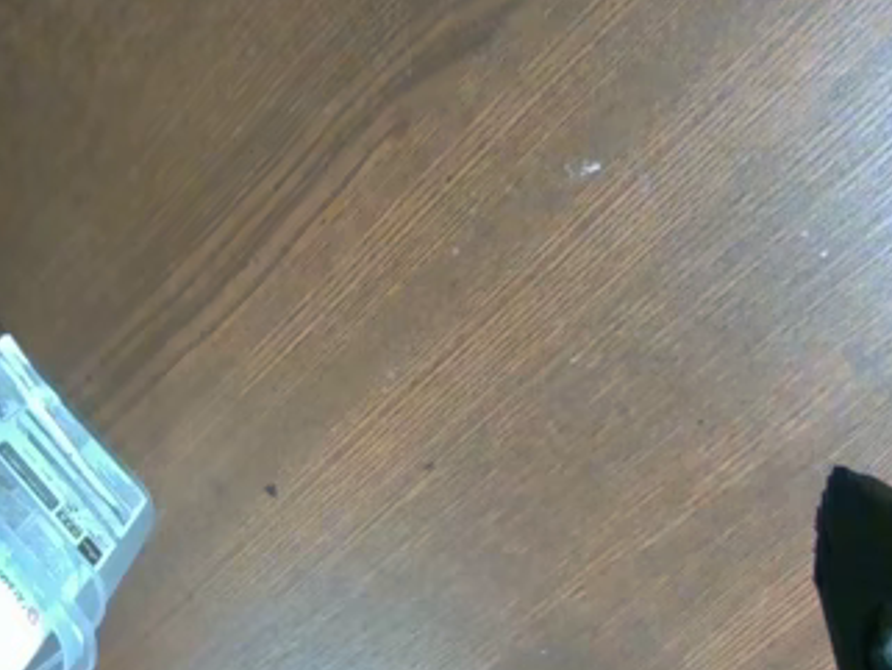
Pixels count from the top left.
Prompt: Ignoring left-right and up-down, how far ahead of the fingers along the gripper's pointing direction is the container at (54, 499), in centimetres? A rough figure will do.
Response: 19 centimetres

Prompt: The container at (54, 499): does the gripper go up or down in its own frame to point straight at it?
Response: down

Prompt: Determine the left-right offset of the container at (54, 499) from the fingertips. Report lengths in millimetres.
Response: left: 100 millimetres

